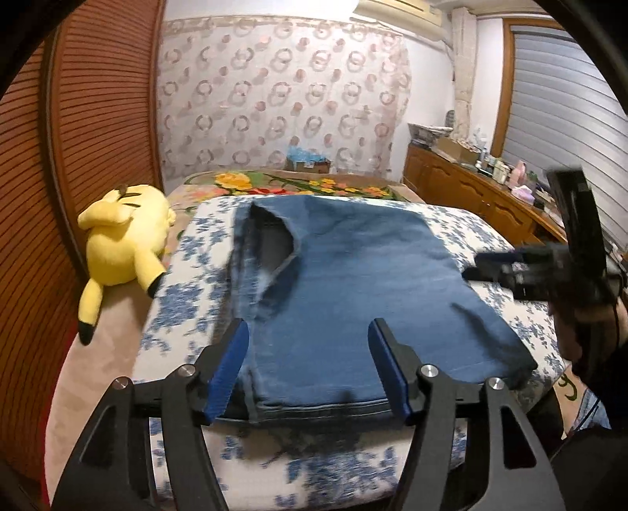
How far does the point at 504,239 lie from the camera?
44.2 cm

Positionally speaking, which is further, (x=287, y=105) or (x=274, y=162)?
(x=274, y=162)

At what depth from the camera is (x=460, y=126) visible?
5.272ft

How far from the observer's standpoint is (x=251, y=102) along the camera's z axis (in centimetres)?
163.4

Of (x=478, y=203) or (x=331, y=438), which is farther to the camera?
(x=478, y=203)

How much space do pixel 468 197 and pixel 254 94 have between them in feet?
6.051

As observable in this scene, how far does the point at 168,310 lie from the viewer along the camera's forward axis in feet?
0.703

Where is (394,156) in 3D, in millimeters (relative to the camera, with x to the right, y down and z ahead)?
(853, -1059, 2110)

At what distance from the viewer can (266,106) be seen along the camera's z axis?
1683 millimetres

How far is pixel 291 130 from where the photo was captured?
1849 mm

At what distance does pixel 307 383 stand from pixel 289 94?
212.7cm

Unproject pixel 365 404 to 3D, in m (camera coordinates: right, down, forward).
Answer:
(0.034, 0.083, 0.124)

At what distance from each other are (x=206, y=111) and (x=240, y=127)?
33.9cm

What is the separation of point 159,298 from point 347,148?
7.055ft

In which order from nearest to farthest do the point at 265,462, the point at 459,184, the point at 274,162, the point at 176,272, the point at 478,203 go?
the point at 265,462 < the point at 176,272 < the point at 478,203 < the point at 459,184 < the point at 274,162

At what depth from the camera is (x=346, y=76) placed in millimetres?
1607

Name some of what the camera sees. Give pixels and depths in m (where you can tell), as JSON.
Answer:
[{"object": "yellow plush toy", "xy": [122, 244], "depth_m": 0.417}, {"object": "cluttered wooden sideboard", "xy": [471, 189], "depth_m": 1.400}, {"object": "flowered blanket", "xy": [275, 183], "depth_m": 1.267}, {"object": "slatted wooden door", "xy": [79, 118]}]

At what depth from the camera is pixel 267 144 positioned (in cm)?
187.7
